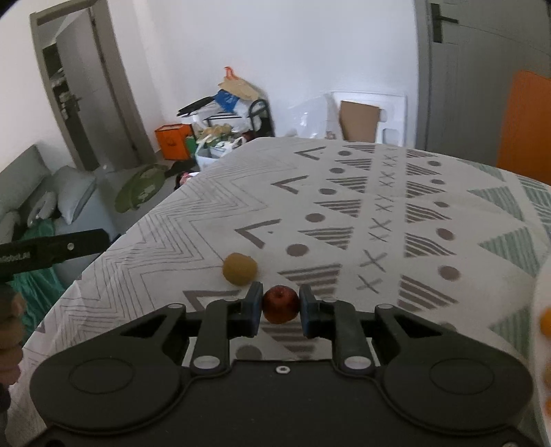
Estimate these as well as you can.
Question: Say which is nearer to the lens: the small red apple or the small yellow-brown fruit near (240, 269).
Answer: The small red apple

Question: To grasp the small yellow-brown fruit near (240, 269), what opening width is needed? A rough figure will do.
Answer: 0.03 meters

